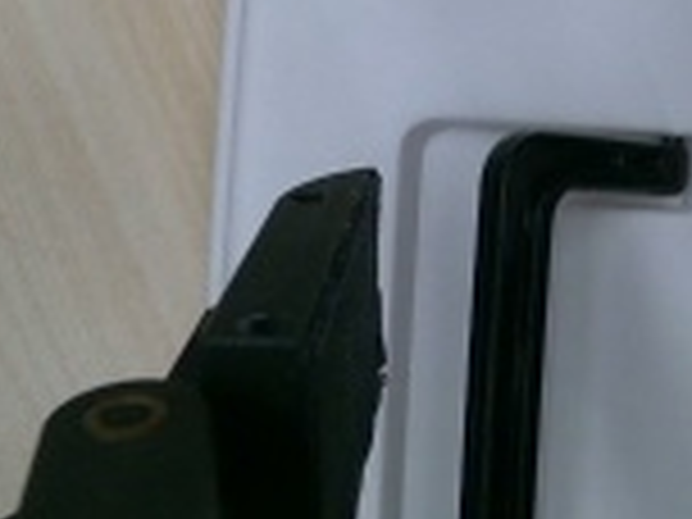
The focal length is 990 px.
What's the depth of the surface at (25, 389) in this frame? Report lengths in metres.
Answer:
0.228m.
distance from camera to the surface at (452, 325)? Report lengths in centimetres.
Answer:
19.7cm.
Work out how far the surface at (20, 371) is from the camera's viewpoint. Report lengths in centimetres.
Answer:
22.7cm.
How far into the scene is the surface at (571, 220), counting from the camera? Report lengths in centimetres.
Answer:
19.2cm.
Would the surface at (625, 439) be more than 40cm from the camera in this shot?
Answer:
No.
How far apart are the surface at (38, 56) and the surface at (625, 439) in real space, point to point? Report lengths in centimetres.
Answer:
14.9cm.
